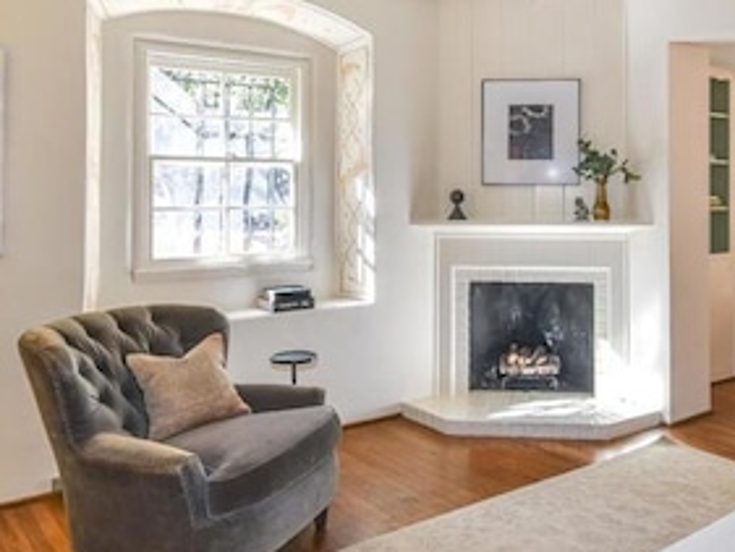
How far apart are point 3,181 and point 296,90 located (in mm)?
1705

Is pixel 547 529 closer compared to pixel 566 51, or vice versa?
pixel 547 529

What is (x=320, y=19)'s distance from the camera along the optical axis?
4292 mm

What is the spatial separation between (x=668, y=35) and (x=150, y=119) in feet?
9.63

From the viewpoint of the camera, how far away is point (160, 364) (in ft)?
10.3

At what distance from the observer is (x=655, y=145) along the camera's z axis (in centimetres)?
426

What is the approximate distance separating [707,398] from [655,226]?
45.7 inches

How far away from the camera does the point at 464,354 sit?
4.76 meters

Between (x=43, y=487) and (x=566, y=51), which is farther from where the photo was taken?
(x=566, y=51)

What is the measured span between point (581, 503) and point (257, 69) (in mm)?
2900

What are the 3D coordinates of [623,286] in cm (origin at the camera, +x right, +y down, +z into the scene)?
(155, 6, 444)

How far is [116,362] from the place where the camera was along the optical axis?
315 centimetres

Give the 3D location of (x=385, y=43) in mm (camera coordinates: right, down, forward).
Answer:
(119, -1393, 4424)

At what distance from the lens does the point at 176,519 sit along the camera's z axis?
2627 mm

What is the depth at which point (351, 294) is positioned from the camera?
4.74 meters

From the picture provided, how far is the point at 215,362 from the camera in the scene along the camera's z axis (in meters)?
3.27

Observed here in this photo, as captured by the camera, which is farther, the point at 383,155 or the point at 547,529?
the point at 383,155

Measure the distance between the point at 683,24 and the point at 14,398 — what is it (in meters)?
3.83

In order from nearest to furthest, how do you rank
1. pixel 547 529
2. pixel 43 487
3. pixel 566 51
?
pixel 547 529, pixel 43 487, pixel 566 51

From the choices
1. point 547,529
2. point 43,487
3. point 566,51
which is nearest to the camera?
point 547,529

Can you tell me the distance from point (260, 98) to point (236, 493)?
8.36ft

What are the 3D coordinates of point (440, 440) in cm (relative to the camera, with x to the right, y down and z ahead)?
(43, 88, 429)

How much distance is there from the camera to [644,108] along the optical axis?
14.1 ft
